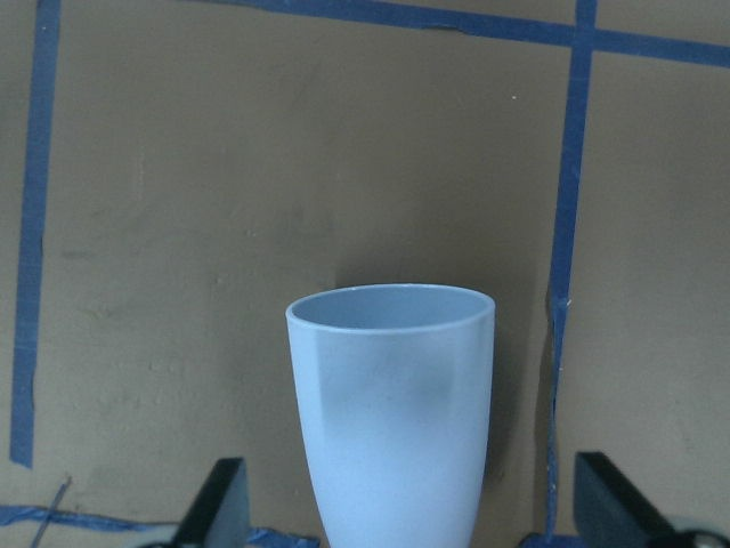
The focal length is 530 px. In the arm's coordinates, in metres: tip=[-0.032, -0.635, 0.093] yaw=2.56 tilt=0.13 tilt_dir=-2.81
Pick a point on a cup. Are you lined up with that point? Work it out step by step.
Cup: pixel (391, 359)
Where the gripper would land: (398, 446)
Offset right in the picture ≈ -0.002 m
Offset up in the picture ≈ 0.031 m
Picture right, in the arm's axes = (cos(yaw), sin(yaw)) = (cos(2.56), sin(2.56)) = (-0.836, 0.549)
Picture up, in the arm's axes = (-sin(yaw), cos(yaw)) = (-0.549, -0.836)
Move = offset right × picture right + offset up × picture up = -0.002 × (-0.836, 0.549) + 0.031 × (-0.549, -0.836) = (-0.015, -0.027) m
New position = tip + move = (-0.032, -0.635) + (-0.015, -0.027) = (-0.047, -0.662) m
Distance to move = √((-0.015)² + (-0.027)²) = 0.031 m
Lined up (within 0.02 m)? 0.031 ≥ 0.02, so no
